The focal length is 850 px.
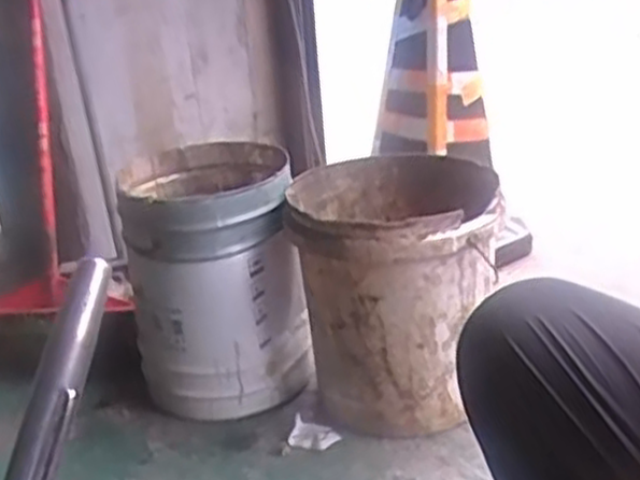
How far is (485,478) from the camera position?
1.04m

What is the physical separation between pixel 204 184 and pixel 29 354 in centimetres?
38.9

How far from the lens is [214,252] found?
1.11 metres

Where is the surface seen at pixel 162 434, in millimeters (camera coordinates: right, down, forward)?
(-221, 273, 1190)

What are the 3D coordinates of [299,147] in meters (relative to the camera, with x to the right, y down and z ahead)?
(-0.045, -0.200, 1.847)

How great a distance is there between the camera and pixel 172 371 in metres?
1.24

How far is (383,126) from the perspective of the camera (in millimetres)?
1779

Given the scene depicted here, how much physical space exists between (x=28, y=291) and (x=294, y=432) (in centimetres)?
48.2

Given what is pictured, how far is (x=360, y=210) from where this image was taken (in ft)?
4.16

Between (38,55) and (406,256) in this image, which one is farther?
(38,55)

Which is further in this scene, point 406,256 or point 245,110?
point 245,110

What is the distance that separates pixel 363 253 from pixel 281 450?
12.79 inches

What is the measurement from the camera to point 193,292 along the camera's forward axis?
3.710 feet

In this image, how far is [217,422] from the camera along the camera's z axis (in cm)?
120.4

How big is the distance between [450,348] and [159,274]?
0.39 meters

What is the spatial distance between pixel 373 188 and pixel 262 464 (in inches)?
16.91

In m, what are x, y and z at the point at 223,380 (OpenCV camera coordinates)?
(-0.136, 0.196, 1.186)

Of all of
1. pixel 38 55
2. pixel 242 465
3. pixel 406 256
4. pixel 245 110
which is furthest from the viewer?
pixel 245 110

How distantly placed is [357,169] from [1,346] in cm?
63.8

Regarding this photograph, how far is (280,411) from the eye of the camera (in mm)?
1233

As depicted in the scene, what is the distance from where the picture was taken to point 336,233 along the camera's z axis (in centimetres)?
104.3

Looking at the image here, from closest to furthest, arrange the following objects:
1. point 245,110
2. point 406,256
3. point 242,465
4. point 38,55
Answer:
1. point 406,256
2. point 242,465
3. point 38,55
4. point 245,110
